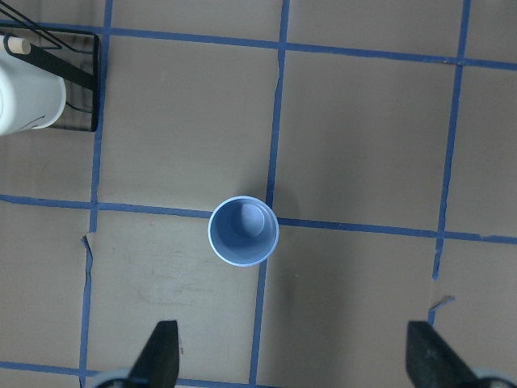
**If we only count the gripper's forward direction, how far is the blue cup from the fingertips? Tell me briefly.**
Looks like 35.7cm.

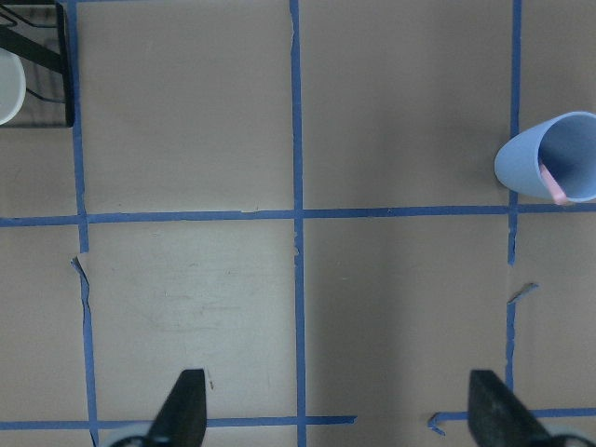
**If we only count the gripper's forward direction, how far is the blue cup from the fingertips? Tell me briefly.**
Looks like 29.5cm.

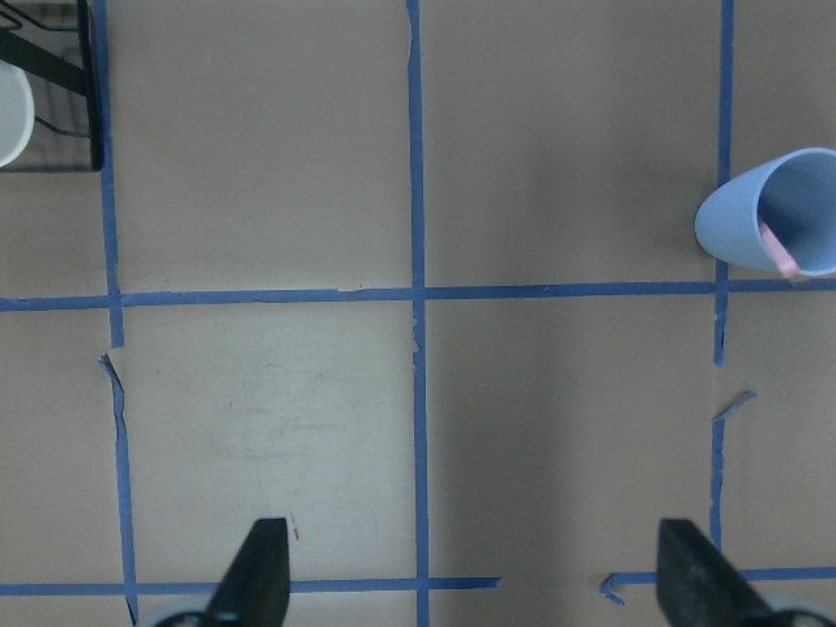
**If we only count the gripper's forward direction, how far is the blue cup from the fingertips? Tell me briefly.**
Looks like 29.5cm.

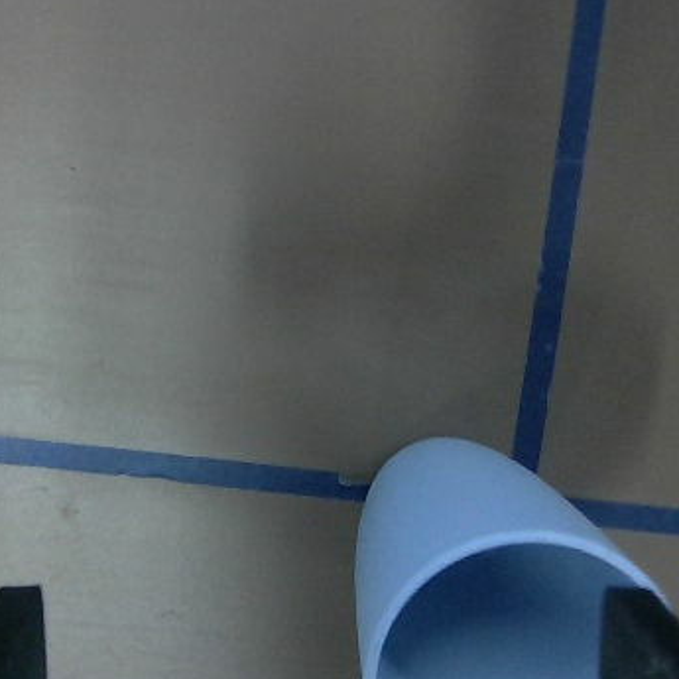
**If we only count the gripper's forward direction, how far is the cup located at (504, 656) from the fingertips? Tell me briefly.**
Looks like 12.1cm.

